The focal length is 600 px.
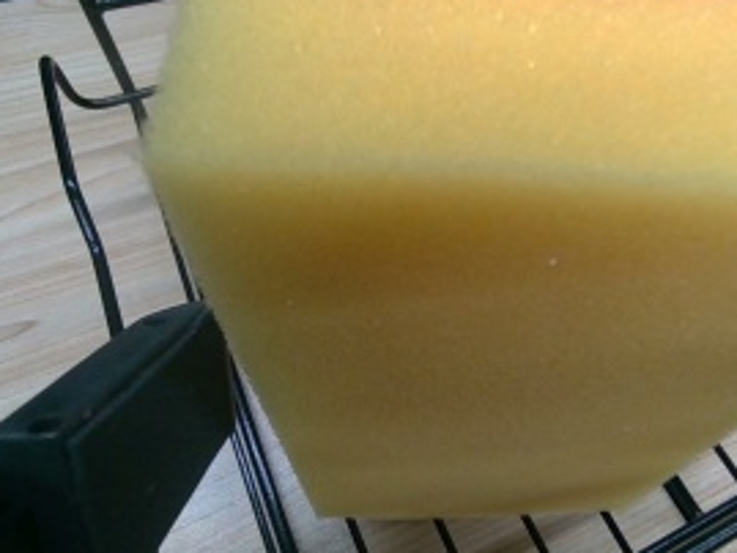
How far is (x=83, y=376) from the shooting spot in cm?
7.3

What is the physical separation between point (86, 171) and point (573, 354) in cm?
22.5

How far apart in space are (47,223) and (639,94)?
0.741 ft

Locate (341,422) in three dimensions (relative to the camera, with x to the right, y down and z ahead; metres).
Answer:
(-0.003, 0.017, 0.071)

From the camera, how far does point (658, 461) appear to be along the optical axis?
9.3 cm

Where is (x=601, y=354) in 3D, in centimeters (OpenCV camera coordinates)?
(2.5, 0.8, 6.1)

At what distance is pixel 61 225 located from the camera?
0.733ft

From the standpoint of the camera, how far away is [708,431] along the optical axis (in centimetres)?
8.1

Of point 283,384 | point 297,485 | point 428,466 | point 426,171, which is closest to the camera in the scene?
point 426,171

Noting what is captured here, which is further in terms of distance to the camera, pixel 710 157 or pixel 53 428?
pixel 53 428

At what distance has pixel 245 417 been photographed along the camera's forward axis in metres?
0.18

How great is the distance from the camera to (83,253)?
217 mm

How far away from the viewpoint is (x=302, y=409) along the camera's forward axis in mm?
66

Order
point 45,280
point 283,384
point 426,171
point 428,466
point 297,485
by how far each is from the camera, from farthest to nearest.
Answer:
point 45,280 > point 297,485 > point 428,466 > point 283,384 > point 426,171

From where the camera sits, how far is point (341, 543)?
0.16 meters

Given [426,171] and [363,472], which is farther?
[363,472]

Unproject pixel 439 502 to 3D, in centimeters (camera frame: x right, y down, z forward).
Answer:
(1.4, 4.5, 11.7)

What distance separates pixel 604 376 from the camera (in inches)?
2.59

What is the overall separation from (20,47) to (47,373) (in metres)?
0.16

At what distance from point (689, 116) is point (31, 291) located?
0.707ft

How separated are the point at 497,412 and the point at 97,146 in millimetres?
224

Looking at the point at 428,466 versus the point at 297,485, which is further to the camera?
the point at 297,485

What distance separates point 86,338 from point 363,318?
17.4cm
